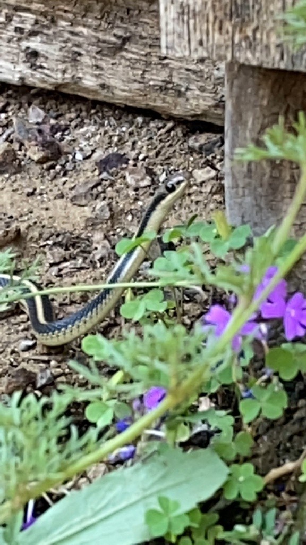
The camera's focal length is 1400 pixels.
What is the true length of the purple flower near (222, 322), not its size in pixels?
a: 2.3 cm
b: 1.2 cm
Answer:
a
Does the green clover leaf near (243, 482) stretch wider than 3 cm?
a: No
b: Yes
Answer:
a
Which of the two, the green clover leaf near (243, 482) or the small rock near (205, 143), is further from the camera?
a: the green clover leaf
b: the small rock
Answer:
b
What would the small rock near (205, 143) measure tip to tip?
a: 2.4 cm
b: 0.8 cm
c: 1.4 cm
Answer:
a
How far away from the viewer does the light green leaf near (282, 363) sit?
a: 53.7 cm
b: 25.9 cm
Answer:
a
